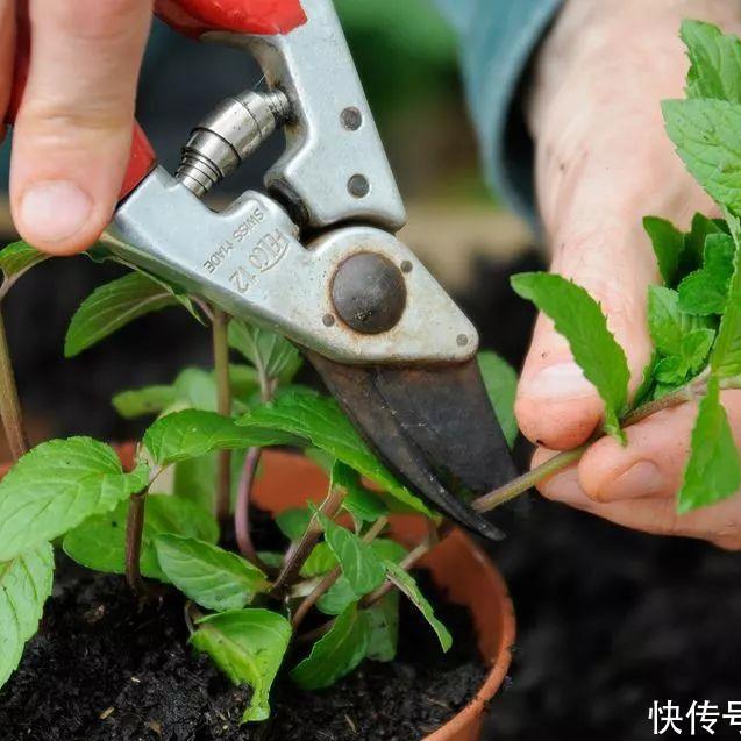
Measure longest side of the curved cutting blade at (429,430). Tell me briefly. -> around 4.5 centimetres
